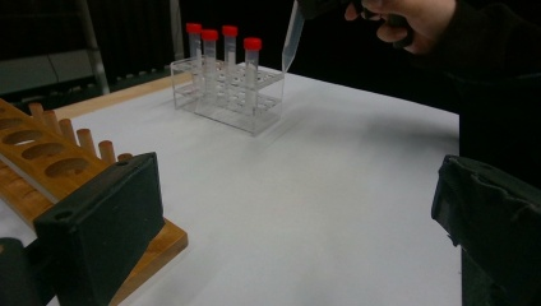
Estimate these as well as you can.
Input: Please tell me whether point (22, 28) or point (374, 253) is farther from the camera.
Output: point (22, 28)
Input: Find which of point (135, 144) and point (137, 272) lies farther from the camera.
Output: point (135, 144)
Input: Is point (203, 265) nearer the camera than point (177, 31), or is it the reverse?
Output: point (203, 265)
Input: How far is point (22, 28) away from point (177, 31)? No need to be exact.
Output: 122 centimetres
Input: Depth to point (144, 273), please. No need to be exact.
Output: 20 centimetres
